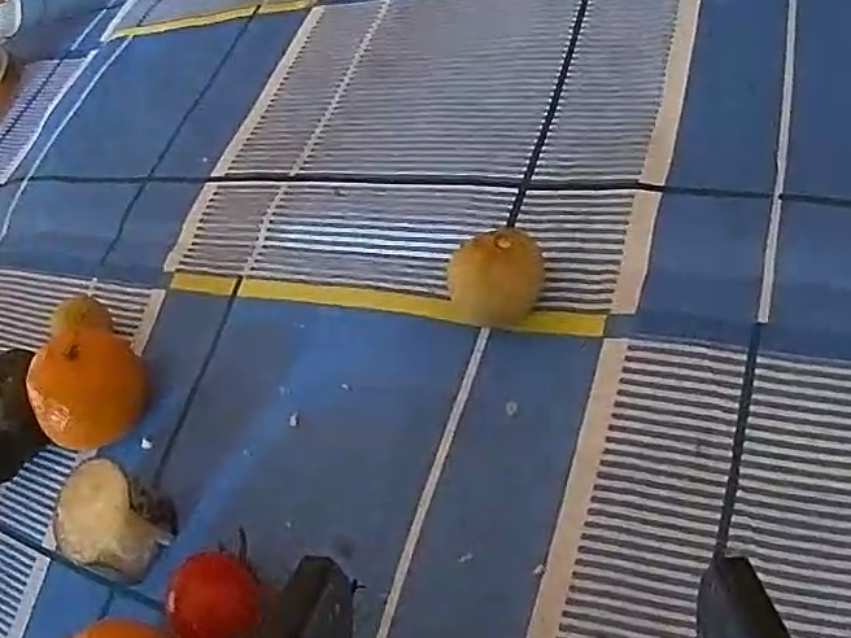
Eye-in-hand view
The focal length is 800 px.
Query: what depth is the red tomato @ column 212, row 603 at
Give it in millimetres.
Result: Around 188 mm.
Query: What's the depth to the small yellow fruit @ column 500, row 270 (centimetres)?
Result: It's about 21.4 cm away.
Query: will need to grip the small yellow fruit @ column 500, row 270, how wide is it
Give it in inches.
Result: It measures about 1.0 in.
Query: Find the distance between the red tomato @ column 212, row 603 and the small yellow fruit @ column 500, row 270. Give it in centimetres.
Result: Approximately 11.7 cm.
